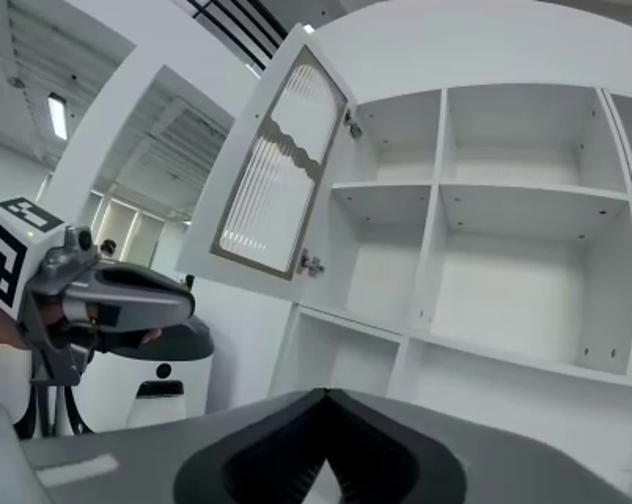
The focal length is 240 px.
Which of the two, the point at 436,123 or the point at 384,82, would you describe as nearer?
the point at 436,123

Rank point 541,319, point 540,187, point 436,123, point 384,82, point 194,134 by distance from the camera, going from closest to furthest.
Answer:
point 540,187, point 541,319, point 436,123, point 384,82, point 194,134

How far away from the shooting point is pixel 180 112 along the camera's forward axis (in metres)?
1.77

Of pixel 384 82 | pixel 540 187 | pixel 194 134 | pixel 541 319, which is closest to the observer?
pixel 540 187

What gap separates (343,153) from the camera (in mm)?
653

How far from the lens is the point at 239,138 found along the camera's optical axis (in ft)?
1.36

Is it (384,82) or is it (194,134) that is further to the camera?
(194,134)

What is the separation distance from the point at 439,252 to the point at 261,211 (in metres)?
0.42

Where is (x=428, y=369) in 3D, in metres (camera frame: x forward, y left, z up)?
(0.547, -0.301, -0.312)

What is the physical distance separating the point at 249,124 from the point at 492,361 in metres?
0.76

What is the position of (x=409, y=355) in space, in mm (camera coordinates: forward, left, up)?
(413, -182, -200)

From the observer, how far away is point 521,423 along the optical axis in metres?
0.36

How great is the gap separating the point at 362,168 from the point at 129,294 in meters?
0.73

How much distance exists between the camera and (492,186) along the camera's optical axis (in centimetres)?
39.6

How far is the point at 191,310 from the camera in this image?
192 mm

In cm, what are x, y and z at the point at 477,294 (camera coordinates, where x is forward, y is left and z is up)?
(54.0, -42.4, -10.5)

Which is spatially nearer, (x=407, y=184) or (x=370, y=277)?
(x=407, y=184)

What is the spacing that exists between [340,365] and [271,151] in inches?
24.64

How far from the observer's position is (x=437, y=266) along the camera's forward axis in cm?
53.0

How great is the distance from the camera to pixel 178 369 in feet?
2.23

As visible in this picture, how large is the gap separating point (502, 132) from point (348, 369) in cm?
87.0

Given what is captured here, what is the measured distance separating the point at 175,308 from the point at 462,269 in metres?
0.66

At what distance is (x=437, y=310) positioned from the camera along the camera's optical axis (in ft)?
1.93
